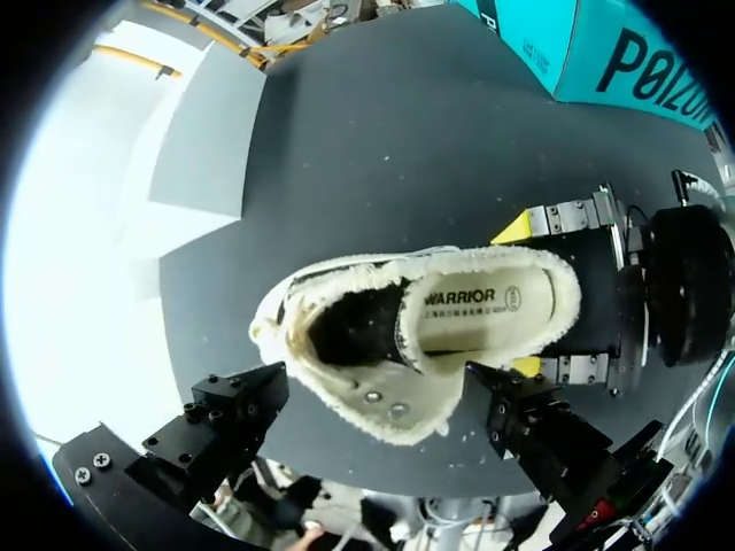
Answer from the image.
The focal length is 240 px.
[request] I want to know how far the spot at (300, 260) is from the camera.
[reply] About 0.243 meters.
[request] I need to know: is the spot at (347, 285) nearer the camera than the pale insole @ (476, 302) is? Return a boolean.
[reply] True
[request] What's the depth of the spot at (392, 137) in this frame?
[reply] About 0.206 meters.
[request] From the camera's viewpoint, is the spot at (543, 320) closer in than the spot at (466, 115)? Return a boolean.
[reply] True
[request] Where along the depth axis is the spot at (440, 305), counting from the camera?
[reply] About 0.172 meters.
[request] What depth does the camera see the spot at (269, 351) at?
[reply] About 0.163 meters.
